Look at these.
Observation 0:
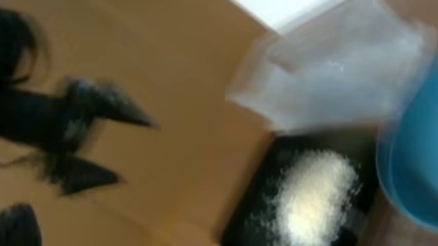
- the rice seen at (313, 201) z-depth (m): 0.536
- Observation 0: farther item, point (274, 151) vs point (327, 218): point (274, 151)
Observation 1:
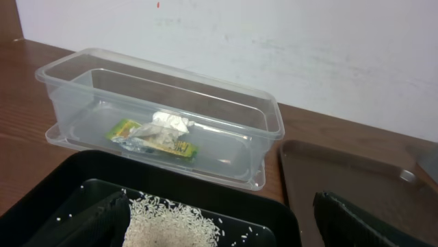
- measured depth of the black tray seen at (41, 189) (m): 0.214
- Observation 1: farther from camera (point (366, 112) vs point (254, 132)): point (366, 112)
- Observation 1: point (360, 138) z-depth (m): 0.558
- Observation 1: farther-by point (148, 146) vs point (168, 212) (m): 0.047
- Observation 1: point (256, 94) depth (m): 0.378
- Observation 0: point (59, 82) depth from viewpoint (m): 0.980
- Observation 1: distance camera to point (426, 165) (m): 0.495
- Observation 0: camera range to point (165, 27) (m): 1.080
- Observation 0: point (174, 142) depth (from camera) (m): 1.059
